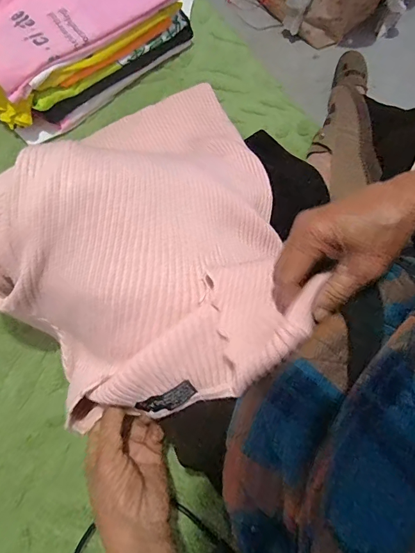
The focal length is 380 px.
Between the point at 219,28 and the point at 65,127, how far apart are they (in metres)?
0.31

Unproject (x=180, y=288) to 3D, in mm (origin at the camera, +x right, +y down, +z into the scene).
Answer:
(-23, 6, 343)

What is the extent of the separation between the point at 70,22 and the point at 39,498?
22.53 inches

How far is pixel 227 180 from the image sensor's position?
0.42m

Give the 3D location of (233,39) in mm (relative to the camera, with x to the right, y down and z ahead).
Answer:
(44, -398, 573)

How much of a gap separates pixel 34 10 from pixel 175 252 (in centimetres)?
40.6

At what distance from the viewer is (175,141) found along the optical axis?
484mm

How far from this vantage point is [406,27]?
100.2 centimetres

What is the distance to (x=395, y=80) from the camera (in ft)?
3.59

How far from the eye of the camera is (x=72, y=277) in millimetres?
331

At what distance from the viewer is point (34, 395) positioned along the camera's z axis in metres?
0.49

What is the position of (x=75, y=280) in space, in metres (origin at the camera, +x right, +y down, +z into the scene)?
(-0.112, -0.001, 0.332)

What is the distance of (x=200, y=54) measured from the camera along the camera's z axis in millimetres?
554

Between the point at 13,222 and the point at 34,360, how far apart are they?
241mm

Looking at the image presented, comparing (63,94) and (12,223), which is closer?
(12,223)

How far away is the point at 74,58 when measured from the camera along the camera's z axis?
0.44 metres

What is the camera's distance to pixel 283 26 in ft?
3.33

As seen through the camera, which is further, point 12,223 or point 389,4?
point 389,4

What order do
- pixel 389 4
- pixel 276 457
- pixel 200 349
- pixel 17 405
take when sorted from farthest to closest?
pixel 389 4 → pixel 17 405 → pixel 200 349 → pixel 276 457

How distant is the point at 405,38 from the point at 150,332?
3.947 ft

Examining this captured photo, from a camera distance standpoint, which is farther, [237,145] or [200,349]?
[237,145]

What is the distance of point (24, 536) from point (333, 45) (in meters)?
1.22

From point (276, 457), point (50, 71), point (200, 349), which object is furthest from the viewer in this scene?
point (50, 71)
